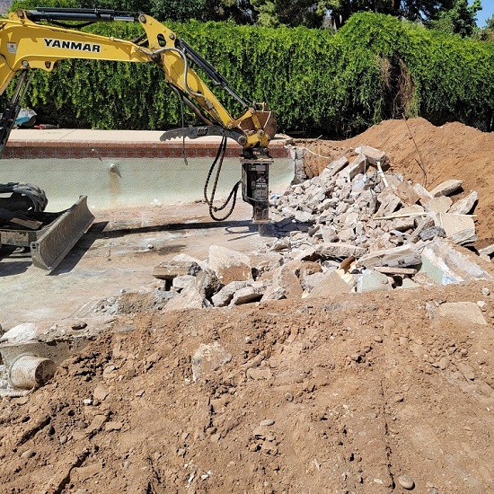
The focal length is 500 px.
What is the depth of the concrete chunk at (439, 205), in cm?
721.5
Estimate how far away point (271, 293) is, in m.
4.918
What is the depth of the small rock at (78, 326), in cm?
416.0
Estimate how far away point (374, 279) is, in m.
4.945
